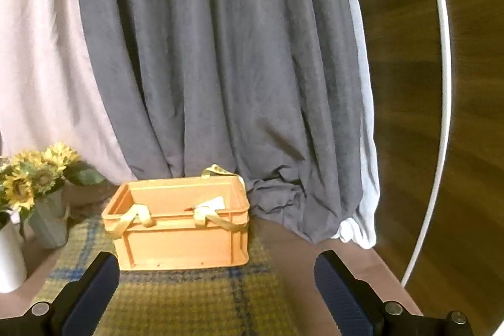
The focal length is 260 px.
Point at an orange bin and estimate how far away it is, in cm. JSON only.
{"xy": [160, 224], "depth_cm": 49.2}
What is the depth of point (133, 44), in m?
0.586
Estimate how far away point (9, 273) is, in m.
0.423
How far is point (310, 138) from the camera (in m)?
0.584
